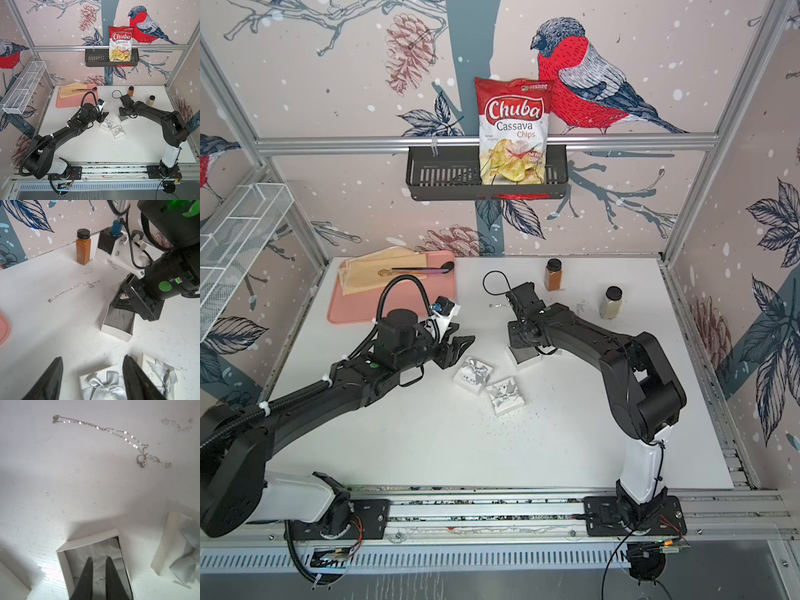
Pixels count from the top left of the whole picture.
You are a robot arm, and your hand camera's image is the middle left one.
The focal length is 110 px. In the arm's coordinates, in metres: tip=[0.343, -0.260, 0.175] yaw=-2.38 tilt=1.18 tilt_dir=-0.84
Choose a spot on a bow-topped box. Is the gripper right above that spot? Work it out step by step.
Bow-topped box: at (102, 383)
Where the gripper would land: (86, 381)
Gap right in the picture ≈ 0.026 m
Gap up in the picture ≈ -0.003 m
Picture right, in the arm's axes = (cos(yaw), sin(yaw)) = (cos(-2.38), sin(-2.38)) = (-0.724, -0.690)
Picture up, in the arm's axes = (-sin(yaw), cos(yaw)) = (0.690, -0.724)
Move = gap right * picture right + gap up * picture up = 0.026 * (-0.724, -0.690) + (-0.003) * (0.690, -0.724) = (-0.021, -0.016) m
New position = tip + move = (0.343, -0.260) + (-0.021, -0.016) = (0.322, -0.276) m
Length of the move = sqrt((-0.021)^2 + (-0.016)^2) = 0.026 m
Lined up (within 0.02 m)? 0.026 >= 0.02, so no
